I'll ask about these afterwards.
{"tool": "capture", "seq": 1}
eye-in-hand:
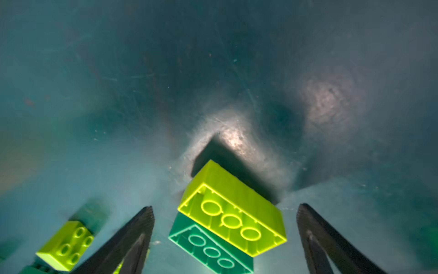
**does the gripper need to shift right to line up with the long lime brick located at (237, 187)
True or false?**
true

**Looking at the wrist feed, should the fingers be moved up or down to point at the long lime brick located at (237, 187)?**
up

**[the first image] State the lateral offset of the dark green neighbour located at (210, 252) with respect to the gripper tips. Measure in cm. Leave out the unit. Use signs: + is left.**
+0.6

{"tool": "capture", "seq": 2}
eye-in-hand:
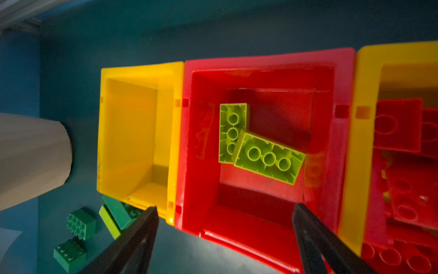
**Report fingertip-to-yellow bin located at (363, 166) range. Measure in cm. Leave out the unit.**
8.7

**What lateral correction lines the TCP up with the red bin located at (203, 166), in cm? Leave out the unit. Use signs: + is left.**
+1.5

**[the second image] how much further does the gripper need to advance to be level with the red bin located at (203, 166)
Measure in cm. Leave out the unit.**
6.4

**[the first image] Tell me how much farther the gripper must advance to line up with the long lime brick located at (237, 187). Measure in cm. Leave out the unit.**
0.9

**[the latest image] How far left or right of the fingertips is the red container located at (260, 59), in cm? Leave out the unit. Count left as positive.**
-3.1

